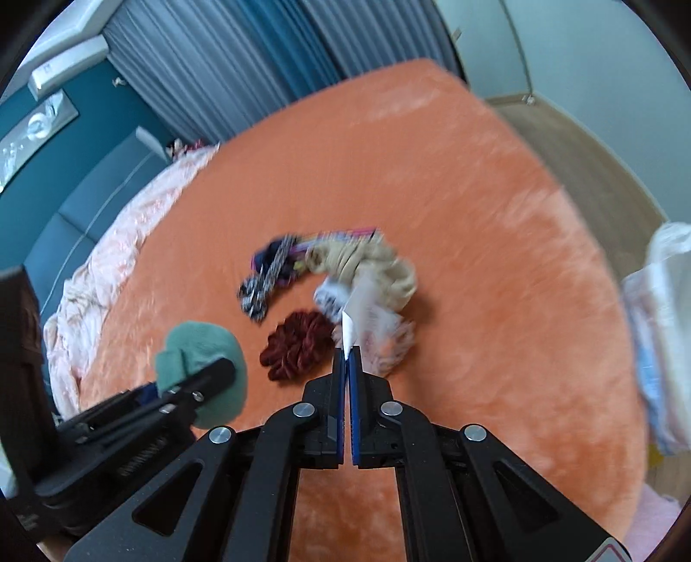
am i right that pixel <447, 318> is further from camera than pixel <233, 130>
no
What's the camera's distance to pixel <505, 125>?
395 millimetres
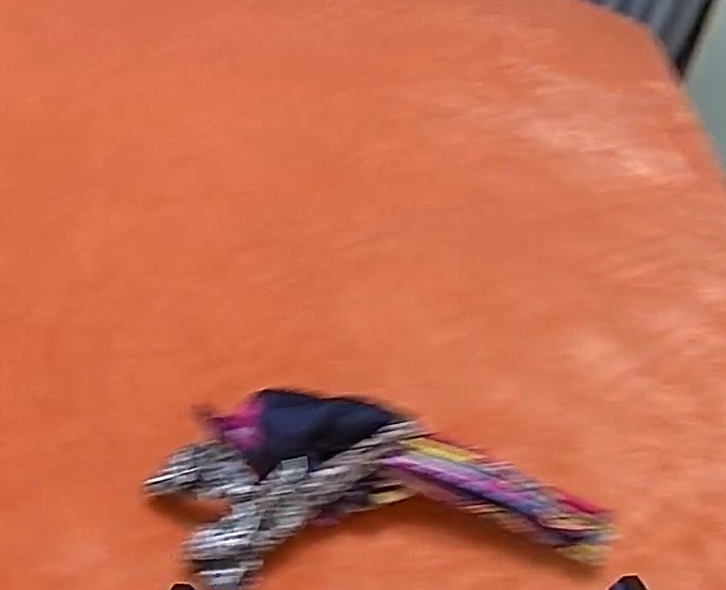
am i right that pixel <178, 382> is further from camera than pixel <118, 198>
no
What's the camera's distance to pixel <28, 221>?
445 millimetres
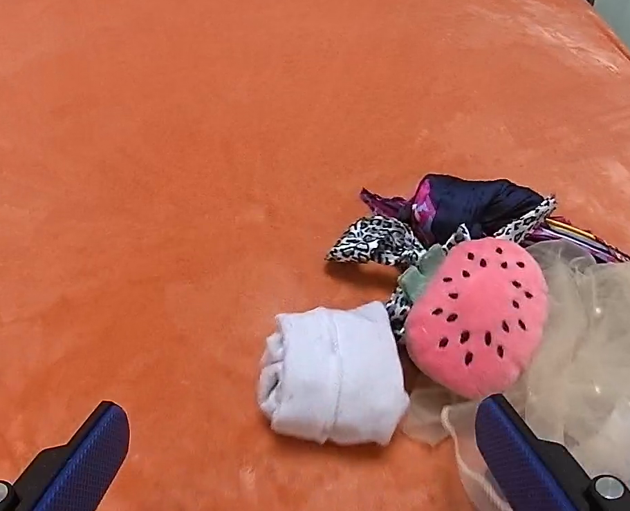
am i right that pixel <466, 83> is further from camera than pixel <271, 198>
yes
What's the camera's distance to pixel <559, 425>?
137 millimetres
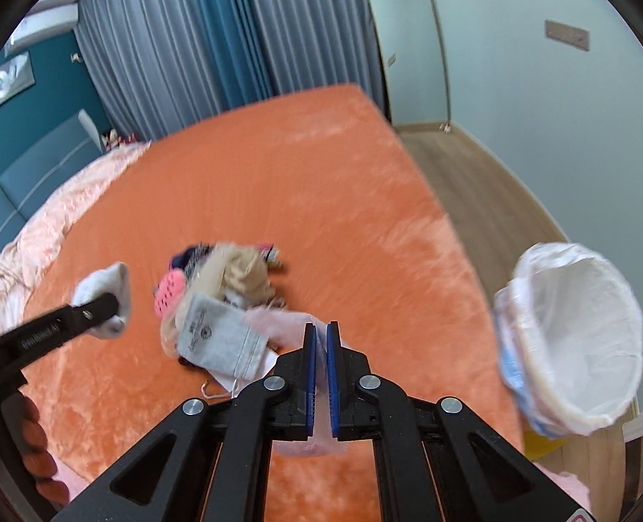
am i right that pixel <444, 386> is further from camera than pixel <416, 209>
no
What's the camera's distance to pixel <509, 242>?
916 millimetres
